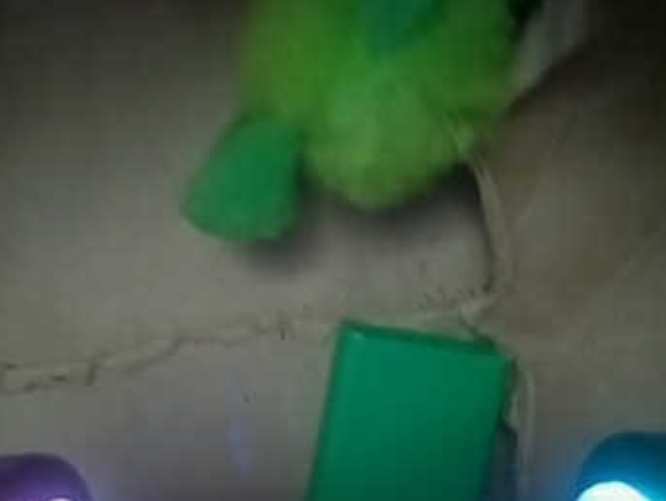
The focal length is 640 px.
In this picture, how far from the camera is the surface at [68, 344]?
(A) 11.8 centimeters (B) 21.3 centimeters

A

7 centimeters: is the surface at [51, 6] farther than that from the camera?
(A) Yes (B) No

A

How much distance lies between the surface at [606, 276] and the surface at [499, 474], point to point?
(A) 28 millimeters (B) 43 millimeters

B

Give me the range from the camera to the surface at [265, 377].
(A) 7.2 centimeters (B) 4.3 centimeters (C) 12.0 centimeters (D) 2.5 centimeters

C

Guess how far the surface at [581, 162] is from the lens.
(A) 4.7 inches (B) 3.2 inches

A

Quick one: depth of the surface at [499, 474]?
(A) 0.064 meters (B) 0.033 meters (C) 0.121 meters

C

